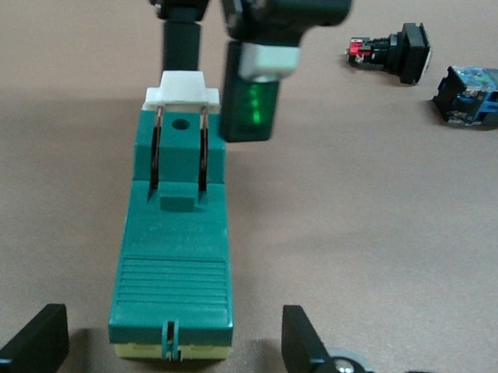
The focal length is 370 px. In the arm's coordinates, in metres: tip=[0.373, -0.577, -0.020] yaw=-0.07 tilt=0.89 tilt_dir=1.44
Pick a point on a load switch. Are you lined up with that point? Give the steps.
Load switch: at (175, 241)
Spot straight below the gripper: (175, 326)
Error right in the picture ≈ -0.001 m
Error up in the picture ≈ 0.018 m
Picture right, in the arm's axes = (cos(yaw), sin(yaw)) = (cos(-0.07), sin(-0.07)) = (0.998, -0.070)
Picture up, in the arm's axes = (-sin(yaw), cos(yaw)) = (0.070, 0.998)
Move = error right × picture right + error up × picture up = -0.001 × (0.998, -0.070) + 0.018 × (0.070, 0.998) = (0.000, 0.018) m
Goal = tip + move = (0.373, -0.577) + (0.000, 0.018) = (0.373, -0.559) m
Length of the move = √(0.000² + 0.018²) = 0.018 m
Lined up (within 0.02 m)? 0.018 < 0.02, so yes
